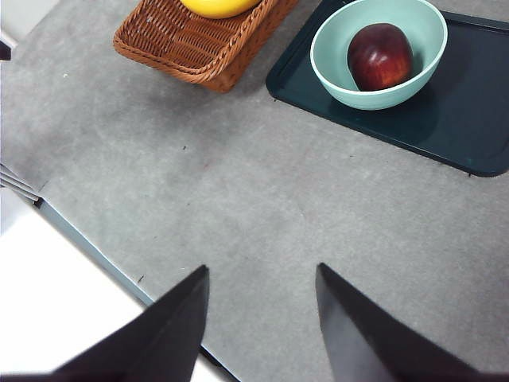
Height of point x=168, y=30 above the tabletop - 2.1 cm.
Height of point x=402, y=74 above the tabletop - 3.9 cm.
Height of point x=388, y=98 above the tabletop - 5.3 cm.
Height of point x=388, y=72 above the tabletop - 4.6 cm.
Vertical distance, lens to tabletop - 31.8 cm.
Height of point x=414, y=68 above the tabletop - 2.1 cm.
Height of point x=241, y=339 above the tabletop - 0.0 cm.
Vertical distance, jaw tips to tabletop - 20.0 cm.
